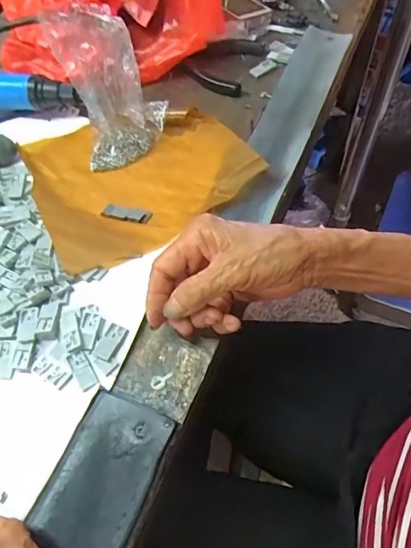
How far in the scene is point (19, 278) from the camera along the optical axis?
13.94 inches

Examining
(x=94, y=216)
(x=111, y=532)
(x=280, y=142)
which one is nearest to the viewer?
(x=111, y=532)

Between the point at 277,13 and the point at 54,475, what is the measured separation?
1.922 feet

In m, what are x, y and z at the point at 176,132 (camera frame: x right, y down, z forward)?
(-0.030, -0.145, 0.457)

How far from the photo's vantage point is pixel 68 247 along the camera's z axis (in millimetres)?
357

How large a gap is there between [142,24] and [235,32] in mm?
117

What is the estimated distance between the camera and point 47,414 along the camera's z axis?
0.30 meters

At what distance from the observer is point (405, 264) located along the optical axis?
308mm

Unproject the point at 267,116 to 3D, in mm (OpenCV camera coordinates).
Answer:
(64, -162, 461)

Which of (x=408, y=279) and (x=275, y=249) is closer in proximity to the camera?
(x=275, y=249)

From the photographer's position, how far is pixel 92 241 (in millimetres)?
366

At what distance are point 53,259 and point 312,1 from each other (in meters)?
0.50

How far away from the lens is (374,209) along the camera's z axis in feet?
4.11

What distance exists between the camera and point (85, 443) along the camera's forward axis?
0.28 m

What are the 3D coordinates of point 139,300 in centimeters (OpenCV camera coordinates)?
(-5.1, 2.0, 33.9)

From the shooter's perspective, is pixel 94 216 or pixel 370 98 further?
pixel 370 98

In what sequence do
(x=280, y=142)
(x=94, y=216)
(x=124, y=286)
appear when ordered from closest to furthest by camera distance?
1. (x=124, y=286)
2. (x=94, y=216)
3. (x=280, y=142)

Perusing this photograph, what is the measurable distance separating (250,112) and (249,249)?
0.822ft

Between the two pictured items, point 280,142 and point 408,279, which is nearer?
point 408,279

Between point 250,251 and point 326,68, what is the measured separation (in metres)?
0.32

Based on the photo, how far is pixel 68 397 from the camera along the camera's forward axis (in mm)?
305

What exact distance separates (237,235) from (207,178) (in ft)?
0.45

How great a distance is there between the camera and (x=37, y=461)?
28.5 centimetres
